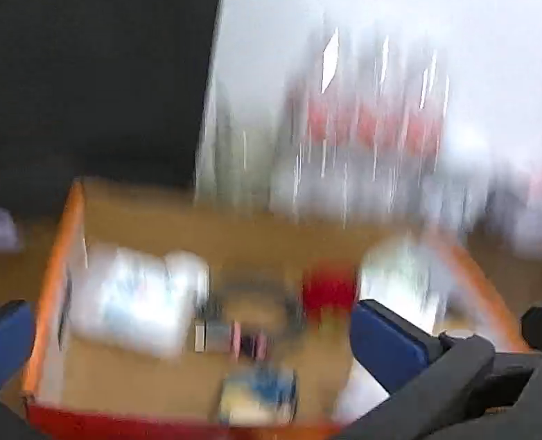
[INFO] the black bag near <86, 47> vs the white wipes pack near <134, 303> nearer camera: the white wipes pack
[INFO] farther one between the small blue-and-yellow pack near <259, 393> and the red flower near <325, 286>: the red flower
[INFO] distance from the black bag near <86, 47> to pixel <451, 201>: 465 mm
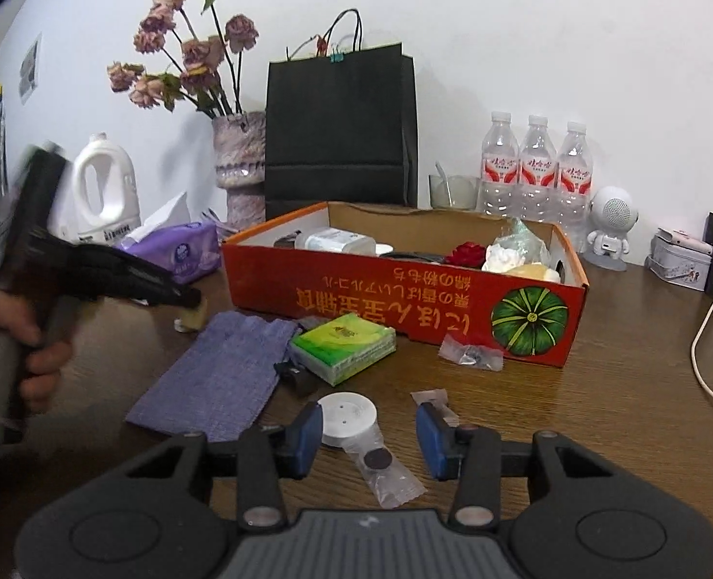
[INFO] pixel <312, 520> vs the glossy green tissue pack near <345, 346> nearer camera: pixel <312, 520>
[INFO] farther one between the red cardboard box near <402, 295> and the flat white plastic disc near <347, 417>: the red cardboard box
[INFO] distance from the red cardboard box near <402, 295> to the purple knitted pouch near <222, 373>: 147 mm
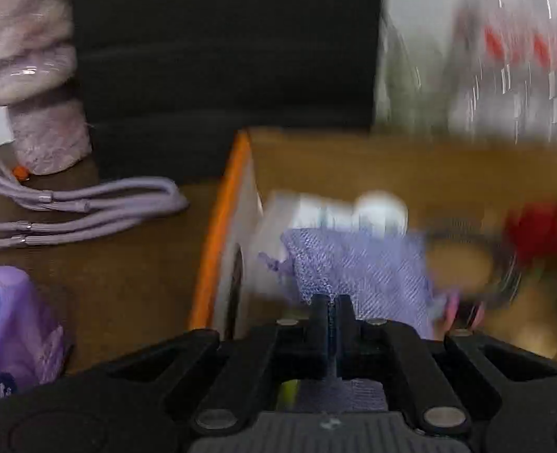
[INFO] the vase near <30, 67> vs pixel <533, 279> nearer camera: pixel <533, 279>
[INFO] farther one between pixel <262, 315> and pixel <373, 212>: pixel <373, 212>
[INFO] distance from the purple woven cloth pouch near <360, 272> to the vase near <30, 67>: 322 mm
